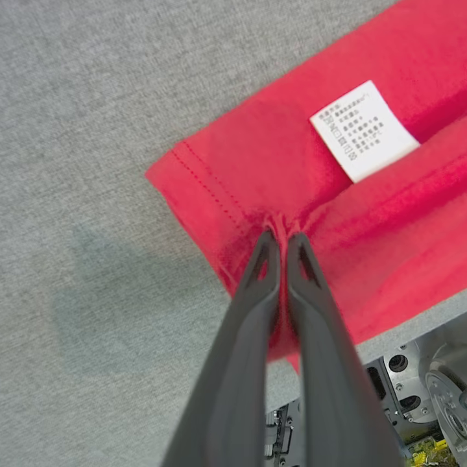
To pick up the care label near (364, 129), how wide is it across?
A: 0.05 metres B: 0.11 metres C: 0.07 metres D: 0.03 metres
D
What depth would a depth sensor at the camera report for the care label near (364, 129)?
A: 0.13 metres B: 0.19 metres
A
